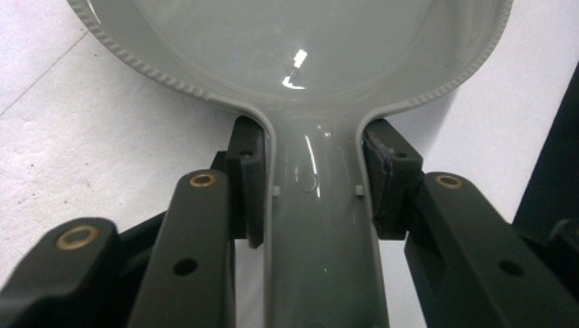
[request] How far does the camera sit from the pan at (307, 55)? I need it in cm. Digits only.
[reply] 12.5
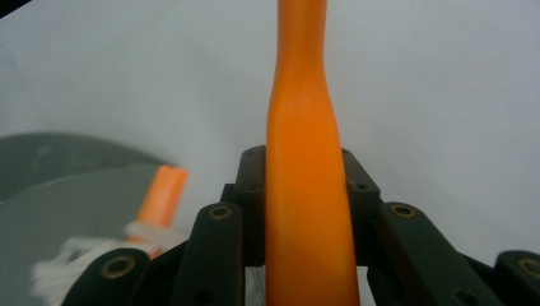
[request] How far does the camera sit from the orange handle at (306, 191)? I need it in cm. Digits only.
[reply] 7.7
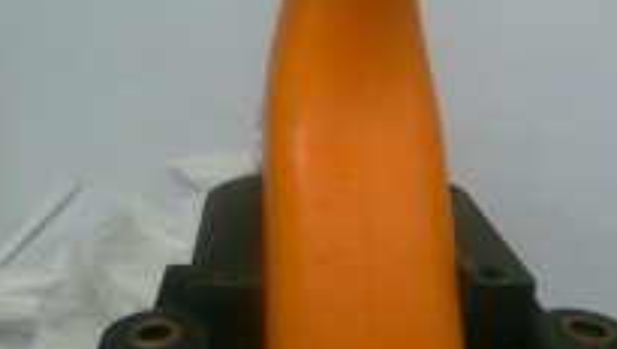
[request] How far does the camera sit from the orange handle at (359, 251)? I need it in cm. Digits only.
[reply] 7.8
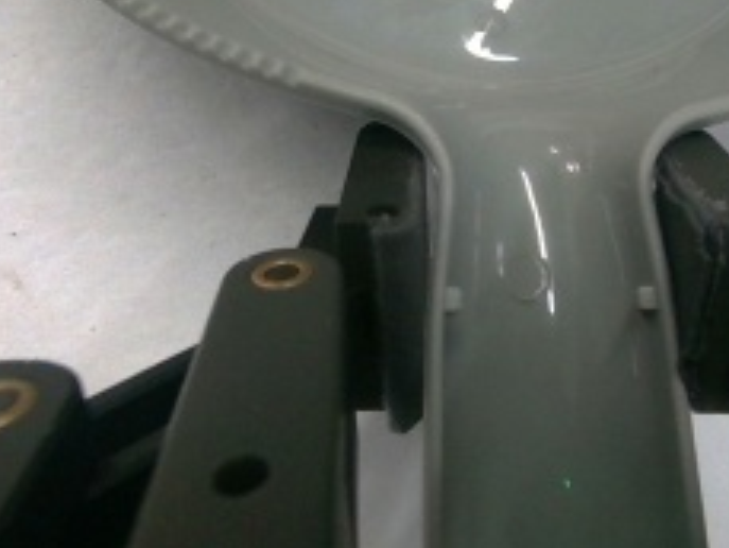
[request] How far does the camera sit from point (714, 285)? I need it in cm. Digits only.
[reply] 7.3
